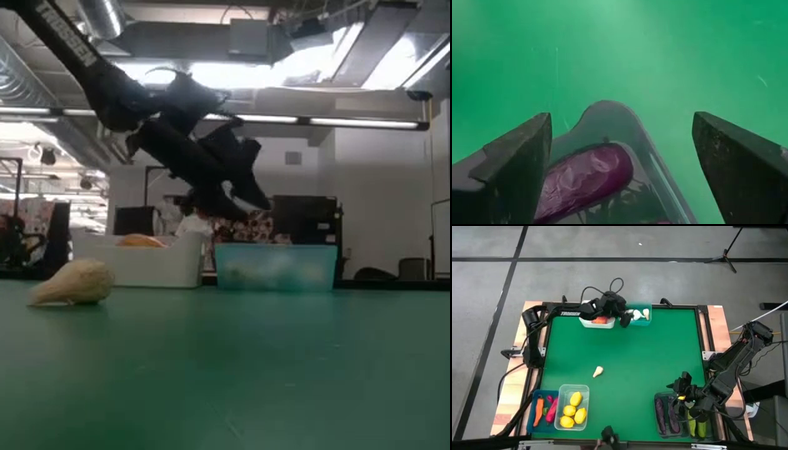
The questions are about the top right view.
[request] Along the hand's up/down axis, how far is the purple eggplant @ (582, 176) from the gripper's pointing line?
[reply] Estimate: 3.9 inches down.
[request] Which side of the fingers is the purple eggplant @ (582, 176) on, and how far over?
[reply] Probably 1.1 inches to the left.
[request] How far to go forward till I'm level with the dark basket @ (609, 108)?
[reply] 2.9 inches.
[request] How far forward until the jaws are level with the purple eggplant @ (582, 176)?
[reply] 3.4 inches more.
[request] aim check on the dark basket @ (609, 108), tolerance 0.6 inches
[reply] No.
